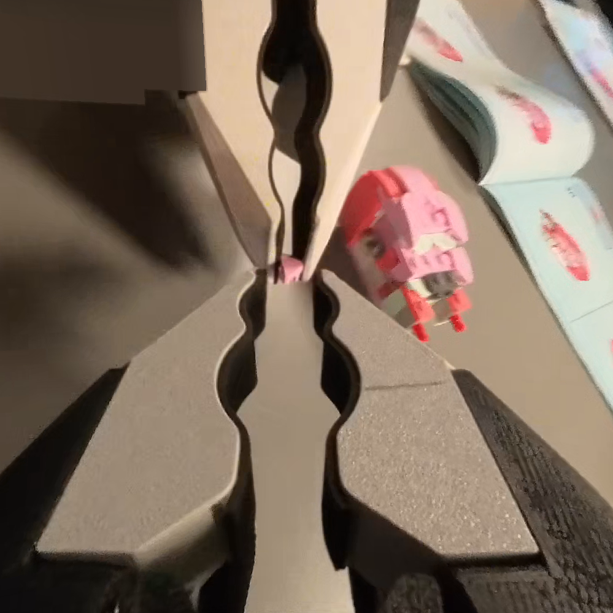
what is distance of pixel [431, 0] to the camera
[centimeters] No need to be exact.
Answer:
Depth: 41cm.
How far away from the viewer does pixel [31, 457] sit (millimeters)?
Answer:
Roughly 76mm.
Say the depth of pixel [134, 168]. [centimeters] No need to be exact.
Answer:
19cm from the camera.
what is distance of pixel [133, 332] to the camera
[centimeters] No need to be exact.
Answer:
Roughly 16cm from the viewpoint.
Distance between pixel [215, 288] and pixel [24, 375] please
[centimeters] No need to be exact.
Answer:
7cm or so.
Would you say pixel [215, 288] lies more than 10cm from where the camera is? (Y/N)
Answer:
Y.
